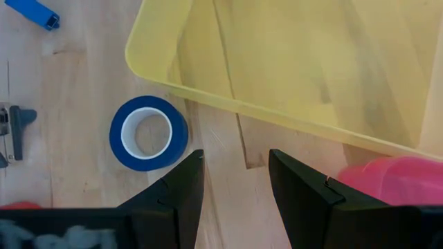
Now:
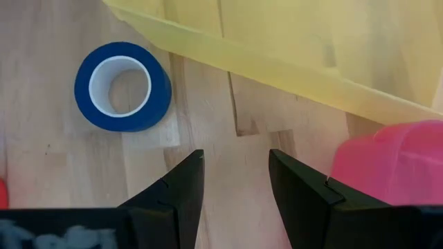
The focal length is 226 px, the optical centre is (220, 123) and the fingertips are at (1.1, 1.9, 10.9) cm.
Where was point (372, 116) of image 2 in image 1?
[367, 147]
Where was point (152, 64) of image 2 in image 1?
[172, 112]
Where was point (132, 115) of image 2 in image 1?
[157, 157]
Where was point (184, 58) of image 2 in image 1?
[198, 103]
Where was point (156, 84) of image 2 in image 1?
[176, 129]
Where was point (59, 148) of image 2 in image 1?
[95, 185]
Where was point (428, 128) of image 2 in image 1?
[410, 162]
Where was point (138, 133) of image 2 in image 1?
[160, 170]
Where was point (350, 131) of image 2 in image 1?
[348, 160]
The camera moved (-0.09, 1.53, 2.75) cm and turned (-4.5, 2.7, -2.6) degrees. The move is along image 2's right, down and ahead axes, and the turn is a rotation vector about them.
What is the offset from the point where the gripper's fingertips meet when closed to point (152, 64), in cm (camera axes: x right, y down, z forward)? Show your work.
In image 1: (172, 112)
Lens distortion: small
With the camera's turn undone = (172, 112) rotated by (4.5, -2.7, 2.6) degrees = (161, 91)
Disparity in y = 91 − 64 = 27 px
Pixels from centre = 91 − 123 = -32 px
Depth = (focal length × move down − pixels from centre × move ahead) / disparity = (226 × 1.53 − (-32) × 2.75) / 27 = (345.78 − (-88)) / 27 = 433.78 / 27 = 16.1 cm
Right of the camera = (x − centre x) × depth / focal length = (152 − 220) × 16.1 / 226 = -4.8 cm
Down from the camera = (y − centre y) × depth / focal length = (64 − 123) × 16.1 / 226 = -4.2 cm
Offset = (right, down, depth) − fingertips = (-4.8, -4.2, 16.1) − (1.1, 1.9, 10.9) = (-5.9, -6.1, 5.2) cm
Is that point where the fingertips would close? no
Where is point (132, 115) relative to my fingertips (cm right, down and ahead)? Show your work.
In image 1: (157, 157)
Lens distortion: small
With the camera's turn undone = (157, 157) rotated by (4.5, -2.7, 2.6) degrees = (145, 136)
Disparity in y = 136 − 115 = 21 px
Pixels from centre = 136 − 123 = 13 px
Depth = (focal length × move down − pixels from centre × move ahead) / disparity = (226 × 1.53 − 13 × 2.75) / 21 = (345.78 − 35.75) / 21 = 310.03 / 21 = 14.8 cm
Right of the camera = (x − centre x) × depth / focal length = (132 − 220) × 14.8 / 226 = -5.8 cm
Down from the camera = (y − centre y) × depth / focal length = (115 − 123) × 14.8 / 226 = -0.5 cm
Offset = (right, down, depth) − fingertips = (-5.8, -0.5, 14.8) − (1.1, 1.9, 10.9) = (-6.9, -2.4, 3.9) cm
Is that point where the fingertips would close? no
